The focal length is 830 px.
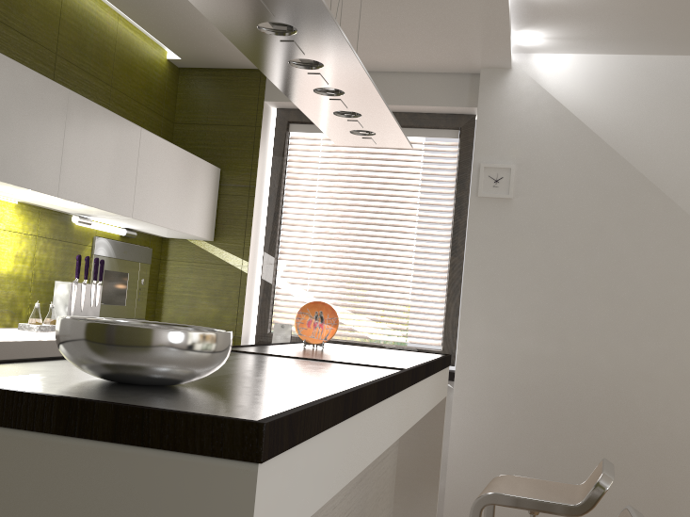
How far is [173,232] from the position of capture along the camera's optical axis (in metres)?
4.48

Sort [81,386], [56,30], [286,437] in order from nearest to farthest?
[286,437] → [81,386] → [56,30]

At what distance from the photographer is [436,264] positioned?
4.83 metres

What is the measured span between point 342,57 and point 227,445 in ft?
4.81

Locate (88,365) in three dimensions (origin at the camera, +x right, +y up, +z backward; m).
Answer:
(-0.43, -0.18, -1.37)

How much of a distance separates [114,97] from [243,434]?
11.6 ft

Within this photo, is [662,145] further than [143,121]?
No

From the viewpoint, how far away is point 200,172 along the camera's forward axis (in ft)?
15.2

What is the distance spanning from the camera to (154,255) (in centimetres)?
490

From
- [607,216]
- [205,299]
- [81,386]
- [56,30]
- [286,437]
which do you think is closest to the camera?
[286,437]

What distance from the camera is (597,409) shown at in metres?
4.30

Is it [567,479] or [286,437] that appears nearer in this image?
[286,437]

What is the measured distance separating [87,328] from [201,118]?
12.5 feet

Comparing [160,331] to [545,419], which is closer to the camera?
[160,331]

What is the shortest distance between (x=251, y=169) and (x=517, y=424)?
6.82 ft

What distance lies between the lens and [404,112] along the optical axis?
490cm

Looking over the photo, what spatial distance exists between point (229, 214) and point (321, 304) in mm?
1650

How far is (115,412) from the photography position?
1135 millimetres

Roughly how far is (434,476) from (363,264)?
57.1 inches

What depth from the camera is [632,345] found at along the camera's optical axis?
169 inches

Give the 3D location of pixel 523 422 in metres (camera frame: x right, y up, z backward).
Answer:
(0.93, -0.85, -4.36)

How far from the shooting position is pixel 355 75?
2.48 m

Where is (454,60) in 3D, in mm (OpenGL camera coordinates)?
(578, 1048, -4468)
